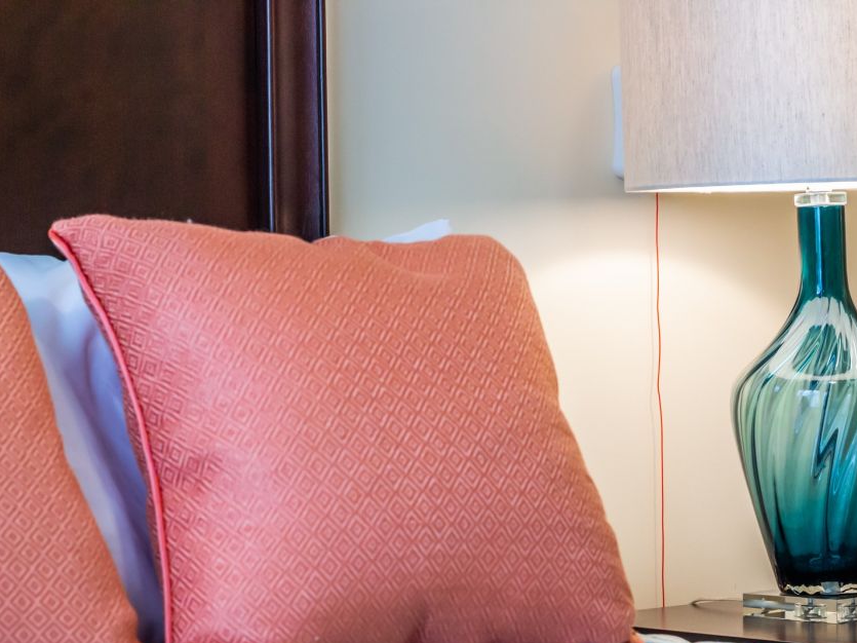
Prompt: Identify whichever of the ribbed glass vase lamp body and the white pillow at 104,417 lies farther from the camera.
a. the ribbed glass vase lamp body b. the white pillow
Response: a

Prompt: Find the real distance, not the image one, between the white pillow at 104,417 and the lamp pedestal block at 827,607.
a. 0.82 m b. 3.84 m c. 2.29 m d. 1.37 m
Response: a

